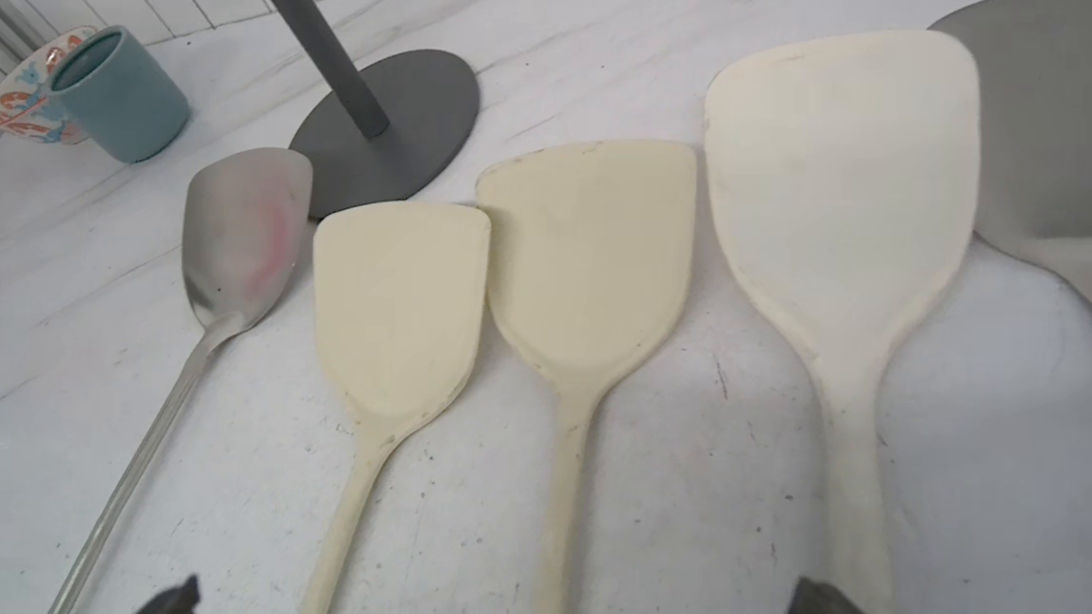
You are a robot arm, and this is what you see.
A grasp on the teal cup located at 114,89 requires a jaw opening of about 7.0 cm.
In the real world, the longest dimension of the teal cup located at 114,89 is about 10.2 cm.
